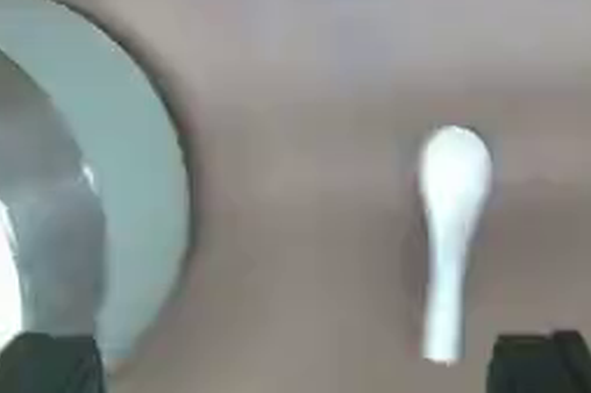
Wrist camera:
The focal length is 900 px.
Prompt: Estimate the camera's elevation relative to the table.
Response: Approximately 0.513 m.

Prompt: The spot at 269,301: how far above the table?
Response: Approximately 0.000 m.

